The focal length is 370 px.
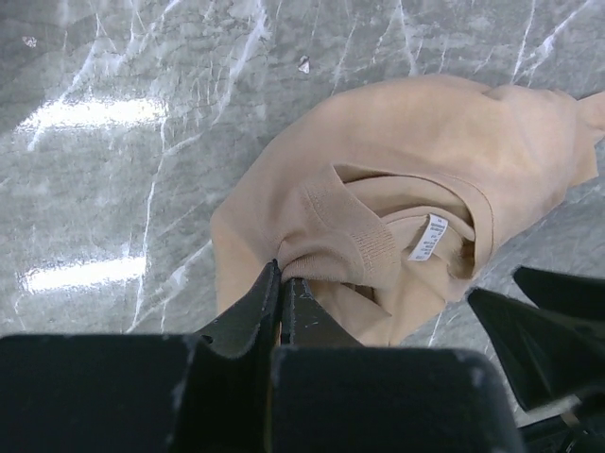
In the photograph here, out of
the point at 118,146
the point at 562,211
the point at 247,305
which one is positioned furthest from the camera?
the point at 562,211

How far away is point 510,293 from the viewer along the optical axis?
393 mm

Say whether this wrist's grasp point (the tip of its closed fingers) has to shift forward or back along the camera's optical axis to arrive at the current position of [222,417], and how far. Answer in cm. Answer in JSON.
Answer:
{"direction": "back", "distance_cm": 9.9}

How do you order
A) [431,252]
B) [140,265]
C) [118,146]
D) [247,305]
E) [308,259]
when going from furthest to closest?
[140,265]
[118,146]
[431,252]
[308,259]
[247,305]

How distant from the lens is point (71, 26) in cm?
22.9

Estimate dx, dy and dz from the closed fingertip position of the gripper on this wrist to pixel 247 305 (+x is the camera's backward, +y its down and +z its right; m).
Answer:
(0.050, 0.003, -0.009)

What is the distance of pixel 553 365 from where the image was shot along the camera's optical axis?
8.47 inches

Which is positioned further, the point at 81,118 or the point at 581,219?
the point at 581,219

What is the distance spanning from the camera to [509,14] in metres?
0.315

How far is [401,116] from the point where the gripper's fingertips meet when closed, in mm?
155

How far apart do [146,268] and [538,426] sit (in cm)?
50.7

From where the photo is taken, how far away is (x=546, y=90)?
316 millimetres

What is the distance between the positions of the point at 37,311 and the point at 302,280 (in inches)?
9.45

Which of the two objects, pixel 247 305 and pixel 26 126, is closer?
pixel 247 305

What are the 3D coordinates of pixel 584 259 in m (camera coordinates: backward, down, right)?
(-0.414, 0.034, 0.321)

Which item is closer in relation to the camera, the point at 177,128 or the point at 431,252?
the point at 431,252

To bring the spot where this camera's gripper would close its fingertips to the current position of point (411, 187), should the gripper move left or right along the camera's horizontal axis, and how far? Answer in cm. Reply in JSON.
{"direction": "right", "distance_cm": 7.1}

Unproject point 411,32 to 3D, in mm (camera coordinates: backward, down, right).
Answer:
(-294, -157, 88)

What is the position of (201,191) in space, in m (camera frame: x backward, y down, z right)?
(-0.276, -0.028, -0.074)

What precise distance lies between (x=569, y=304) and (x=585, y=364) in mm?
74

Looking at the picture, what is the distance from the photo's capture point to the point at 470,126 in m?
0.257

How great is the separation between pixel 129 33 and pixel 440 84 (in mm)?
215

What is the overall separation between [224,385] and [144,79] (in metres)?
0.253

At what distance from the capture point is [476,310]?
25.4 cm

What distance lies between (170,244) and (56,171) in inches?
3.52

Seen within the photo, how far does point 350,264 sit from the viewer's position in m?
0.141

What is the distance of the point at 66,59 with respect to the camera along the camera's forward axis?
233 mm
